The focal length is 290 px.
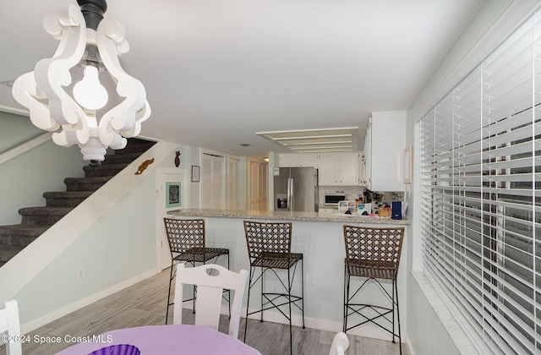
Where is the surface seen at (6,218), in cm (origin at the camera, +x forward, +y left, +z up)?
(348, 322, -50)

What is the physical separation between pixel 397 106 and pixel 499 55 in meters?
1.63

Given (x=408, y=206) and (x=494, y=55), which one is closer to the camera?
(x=494, y=55)

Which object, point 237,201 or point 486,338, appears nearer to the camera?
point 486,338

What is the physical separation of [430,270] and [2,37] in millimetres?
2951

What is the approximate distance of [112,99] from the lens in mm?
2443

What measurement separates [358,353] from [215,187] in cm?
439

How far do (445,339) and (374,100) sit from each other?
179 cm

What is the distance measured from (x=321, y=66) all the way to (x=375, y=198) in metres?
4.37

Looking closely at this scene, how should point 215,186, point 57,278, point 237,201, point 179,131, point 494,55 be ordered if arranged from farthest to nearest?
point 237,201 > point 215,186 > point 179,131 > point 57,278 > point 494,55

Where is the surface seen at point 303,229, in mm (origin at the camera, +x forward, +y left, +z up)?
(3006, -343, -548)

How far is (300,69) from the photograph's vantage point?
179 cm

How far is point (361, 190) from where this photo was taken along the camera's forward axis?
20.1 feet

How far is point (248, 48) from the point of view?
4.98ft

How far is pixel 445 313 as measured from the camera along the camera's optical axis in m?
1.60

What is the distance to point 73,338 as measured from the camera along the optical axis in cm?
266

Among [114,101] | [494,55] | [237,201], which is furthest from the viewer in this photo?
[237,201]

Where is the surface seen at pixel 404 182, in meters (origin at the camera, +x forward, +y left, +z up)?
(2.71, -1.27, -0.05)

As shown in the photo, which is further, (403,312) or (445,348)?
(403,312)

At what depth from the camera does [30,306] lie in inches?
114

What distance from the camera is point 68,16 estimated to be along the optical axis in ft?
3.03

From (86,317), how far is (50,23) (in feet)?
10.7

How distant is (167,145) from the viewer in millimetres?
4824
